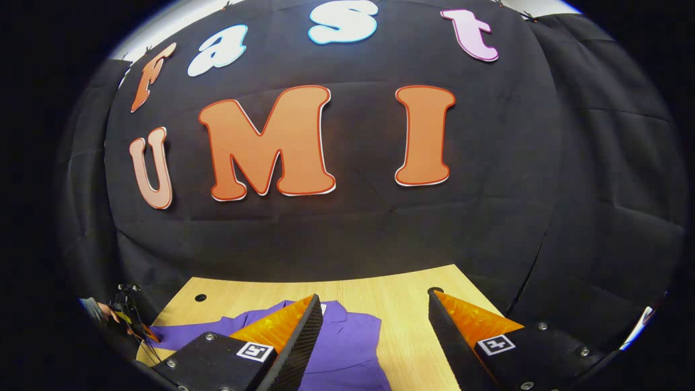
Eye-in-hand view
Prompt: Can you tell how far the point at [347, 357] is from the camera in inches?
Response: 14.0 inches

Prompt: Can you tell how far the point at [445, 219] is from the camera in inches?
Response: 24.1 inches

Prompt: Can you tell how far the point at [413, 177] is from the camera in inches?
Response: 21.6 inches

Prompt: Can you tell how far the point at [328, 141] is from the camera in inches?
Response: 19.6 inches

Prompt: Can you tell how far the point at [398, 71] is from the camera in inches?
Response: 17.2 inches

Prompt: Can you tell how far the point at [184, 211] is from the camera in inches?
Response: 22.0 inches

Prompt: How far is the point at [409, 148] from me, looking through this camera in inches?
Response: 20.3 inches

